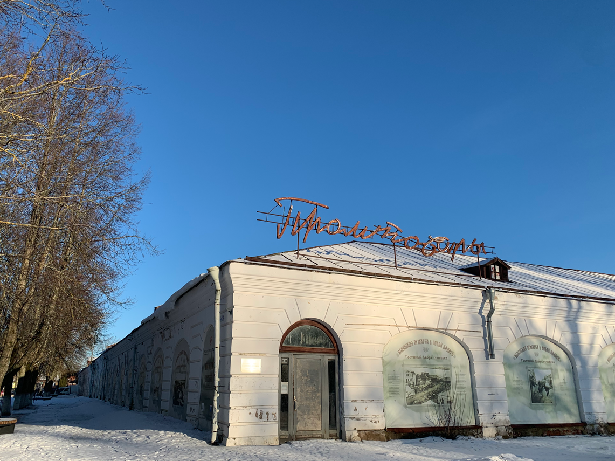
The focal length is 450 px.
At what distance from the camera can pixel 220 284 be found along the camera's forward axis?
11.8 metres

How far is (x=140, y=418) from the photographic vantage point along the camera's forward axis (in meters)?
15.1

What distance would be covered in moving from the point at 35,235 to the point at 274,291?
23.7 feet

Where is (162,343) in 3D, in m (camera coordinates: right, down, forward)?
(-5.79, 4.53, 17.78)

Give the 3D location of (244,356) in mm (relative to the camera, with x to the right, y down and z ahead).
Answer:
(-1526, 3081, 10886)

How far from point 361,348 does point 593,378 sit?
885 cm

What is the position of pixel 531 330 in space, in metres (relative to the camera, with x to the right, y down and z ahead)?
(7.35, 3.28, 14.79)

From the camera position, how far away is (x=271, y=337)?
37.1 ft

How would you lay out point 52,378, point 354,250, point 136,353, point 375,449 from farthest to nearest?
1. point 52,378
2. point 136,353
3. point 354,250
4. point 375,449

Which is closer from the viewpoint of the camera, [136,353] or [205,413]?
[205,413]

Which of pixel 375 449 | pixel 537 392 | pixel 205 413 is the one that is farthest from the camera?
pixel 537 392

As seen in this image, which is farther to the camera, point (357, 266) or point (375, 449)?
point (357, 266)

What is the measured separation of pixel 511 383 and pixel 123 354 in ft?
74.3

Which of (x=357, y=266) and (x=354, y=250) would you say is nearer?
(x=357, y=266)

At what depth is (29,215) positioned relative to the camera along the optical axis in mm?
14514

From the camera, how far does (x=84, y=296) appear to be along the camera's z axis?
14.4 metres

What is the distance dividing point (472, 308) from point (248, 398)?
767cm

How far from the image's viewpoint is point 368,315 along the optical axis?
12.7m

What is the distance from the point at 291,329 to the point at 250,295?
1.49 m

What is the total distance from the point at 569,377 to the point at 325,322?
360 inches

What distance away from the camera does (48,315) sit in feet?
48.2

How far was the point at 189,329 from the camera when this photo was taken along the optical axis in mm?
14552

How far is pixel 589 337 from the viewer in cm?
1563
